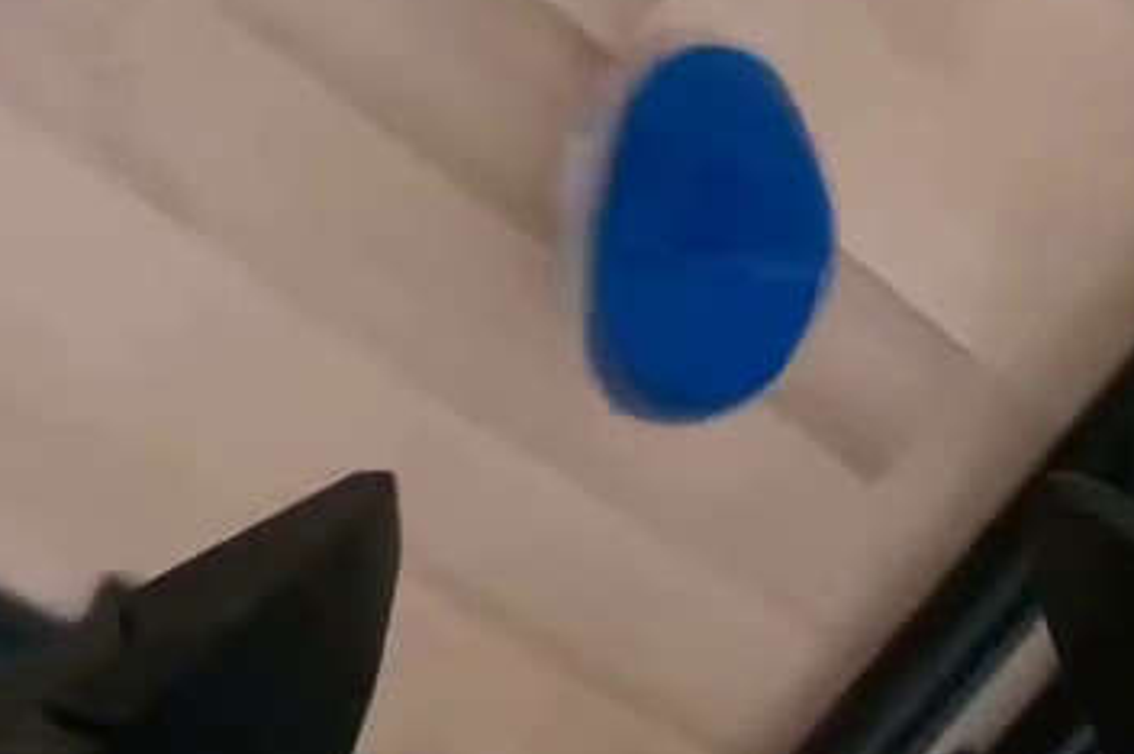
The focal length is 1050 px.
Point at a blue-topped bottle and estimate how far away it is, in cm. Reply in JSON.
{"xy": [703, 230], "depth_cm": 17.2}
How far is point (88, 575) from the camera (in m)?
0.256
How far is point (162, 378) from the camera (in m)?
0.247
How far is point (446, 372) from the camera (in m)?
0.258
